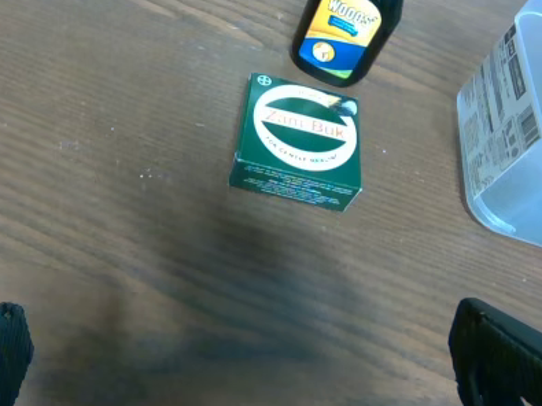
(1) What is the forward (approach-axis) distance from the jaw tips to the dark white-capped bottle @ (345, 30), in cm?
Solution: 19.7
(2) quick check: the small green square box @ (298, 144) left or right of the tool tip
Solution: right
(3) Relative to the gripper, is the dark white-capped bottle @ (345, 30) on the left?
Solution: nope
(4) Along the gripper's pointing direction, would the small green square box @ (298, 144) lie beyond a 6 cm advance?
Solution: yep
